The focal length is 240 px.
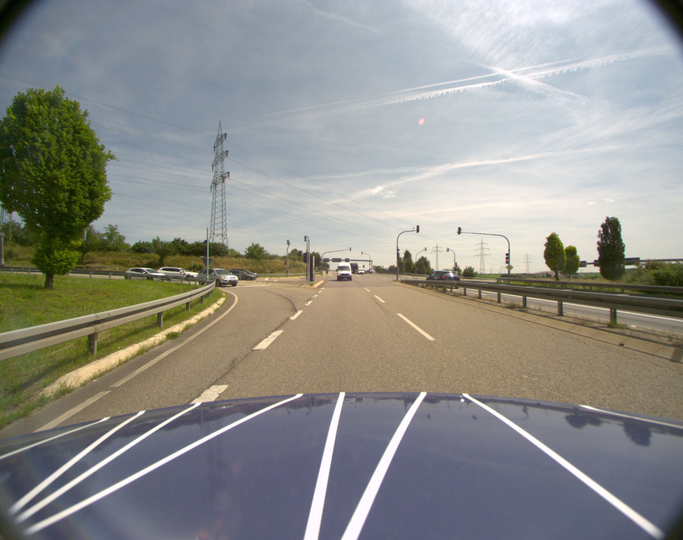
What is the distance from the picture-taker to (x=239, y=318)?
8598 millimetres

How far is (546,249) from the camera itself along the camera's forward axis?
2688cm

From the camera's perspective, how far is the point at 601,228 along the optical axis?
39.8m

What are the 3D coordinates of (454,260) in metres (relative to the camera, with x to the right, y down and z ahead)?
(22.50, -2.39, 48.18)

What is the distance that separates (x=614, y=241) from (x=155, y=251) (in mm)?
87869

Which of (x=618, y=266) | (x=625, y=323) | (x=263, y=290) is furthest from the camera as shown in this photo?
(x=618, y=266)

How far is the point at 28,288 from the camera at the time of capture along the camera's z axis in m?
9.26

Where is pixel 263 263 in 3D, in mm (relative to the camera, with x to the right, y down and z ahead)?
(-20567, -2478, 62193)

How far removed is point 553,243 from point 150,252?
71883 millimetres

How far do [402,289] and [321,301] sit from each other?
8.08 m

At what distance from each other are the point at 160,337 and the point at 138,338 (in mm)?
463

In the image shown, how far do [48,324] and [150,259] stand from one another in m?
56.3

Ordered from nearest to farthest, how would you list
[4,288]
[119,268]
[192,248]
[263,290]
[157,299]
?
[4,288], [157,299], [263,290], [119,268], [192,248]

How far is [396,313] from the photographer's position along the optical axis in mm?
8791

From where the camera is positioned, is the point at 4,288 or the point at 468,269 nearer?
the point at 4,288

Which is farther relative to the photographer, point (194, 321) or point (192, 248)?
point (192, 248)

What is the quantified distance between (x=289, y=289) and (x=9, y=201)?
1455 cm

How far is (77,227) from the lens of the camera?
30.7ft

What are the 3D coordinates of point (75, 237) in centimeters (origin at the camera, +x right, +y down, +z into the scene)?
(-1088, -141, 977)

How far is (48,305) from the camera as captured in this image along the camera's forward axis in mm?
7800

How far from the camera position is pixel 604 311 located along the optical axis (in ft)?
17.6

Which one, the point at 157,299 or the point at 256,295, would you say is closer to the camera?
the point at 157,299

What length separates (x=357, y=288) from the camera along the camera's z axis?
67.8 ft
